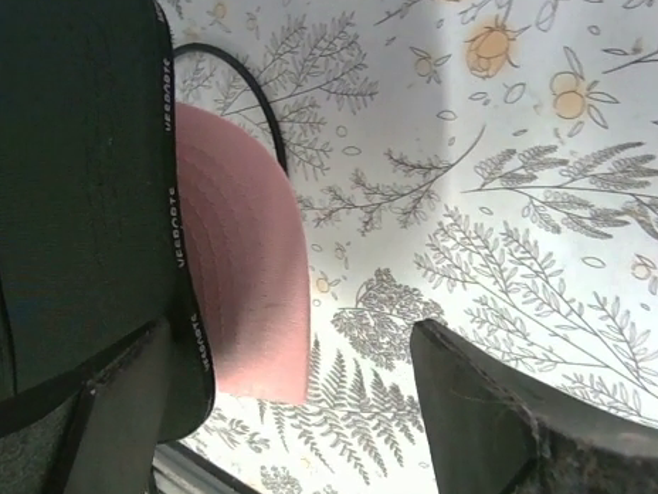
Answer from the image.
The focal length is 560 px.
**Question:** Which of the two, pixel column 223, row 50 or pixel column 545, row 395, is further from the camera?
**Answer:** pixel column 223, row 50

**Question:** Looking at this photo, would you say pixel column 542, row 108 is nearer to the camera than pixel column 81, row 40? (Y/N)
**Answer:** N

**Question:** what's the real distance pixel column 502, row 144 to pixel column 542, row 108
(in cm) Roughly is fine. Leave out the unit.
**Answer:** 2

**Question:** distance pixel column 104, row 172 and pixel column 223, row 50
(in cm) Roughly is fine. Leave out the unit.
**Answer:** 20

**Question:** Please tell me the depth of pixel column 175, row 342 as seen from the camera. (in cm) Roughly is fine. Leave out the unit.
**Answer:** 15

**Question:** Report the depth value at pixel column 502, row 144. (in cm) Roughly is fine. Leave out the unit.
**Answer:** 23

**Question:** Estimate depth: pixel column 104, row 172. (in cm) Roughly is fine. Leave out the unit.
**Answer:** 15

